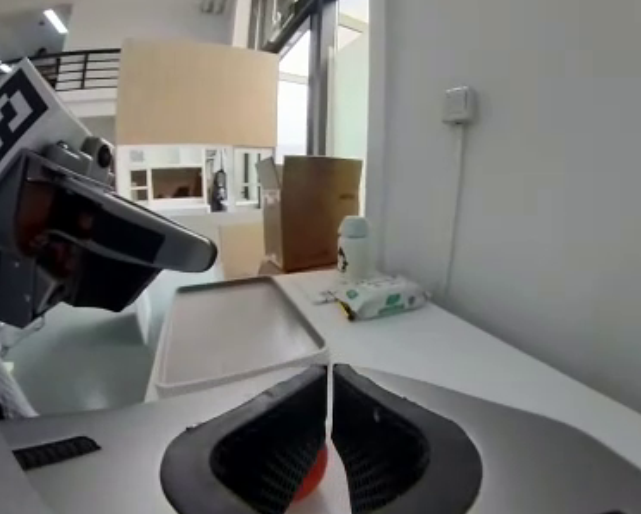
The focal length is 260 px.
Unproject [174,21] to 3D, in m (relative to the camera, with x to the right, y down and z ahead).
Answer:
(-2.804, -4.387, 3.465)

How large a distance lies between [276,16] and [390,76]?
268.3 centimetres

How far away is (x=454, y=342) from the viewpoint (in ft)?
1.46

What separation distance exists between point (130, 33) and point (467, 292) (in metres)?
6.21

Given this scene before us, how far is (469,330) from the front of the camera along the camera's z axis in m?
0.48

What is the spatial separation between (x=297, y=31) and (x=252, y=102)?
4.218 ft

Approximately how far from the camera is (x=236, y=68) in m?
1.36

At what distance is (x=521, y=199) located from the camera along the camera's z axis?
1.519 ft

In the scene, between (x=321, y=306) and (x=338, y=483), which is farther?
(x=321, y=306)

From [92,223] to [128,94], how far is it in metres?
1.62

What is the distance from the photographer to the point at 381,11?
68.0 cm

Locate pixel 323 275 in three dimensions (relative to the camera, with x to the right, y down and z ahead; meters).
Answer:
(0.008, 0.055, 0.784)

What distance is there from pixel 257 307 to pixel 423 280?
484 millimetres

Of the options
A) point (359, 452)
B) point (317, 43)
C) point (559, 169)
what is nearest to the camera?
point (359, 452)

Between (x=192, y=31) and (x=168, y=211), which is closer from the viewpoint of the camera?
(x=168, y=211)

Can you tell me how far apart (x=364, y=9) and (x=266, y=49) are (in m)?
1.55

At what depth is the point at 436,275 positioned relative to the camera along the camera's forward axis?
2.293 ft

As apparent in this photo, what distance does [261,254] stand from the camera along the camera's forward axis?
1737 millimetres

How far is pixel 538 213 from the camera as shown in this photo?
1.419ft

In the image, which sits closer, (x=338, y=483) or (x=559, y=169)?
(x=338, y=483)

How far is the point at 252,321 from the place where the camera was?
19.96 inches

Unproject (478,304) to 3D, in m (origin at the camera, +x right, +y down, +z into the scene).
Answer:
(0.392, 0.122, 0.586)

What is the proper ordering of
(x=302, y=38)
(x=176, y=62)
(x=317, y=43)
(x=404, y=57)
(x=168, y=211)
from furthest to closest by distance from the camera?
(x=168, y=211)
(x=302, y=38)
(x=317, y=43)
(x=176, y=62)
(x=404, y=57)
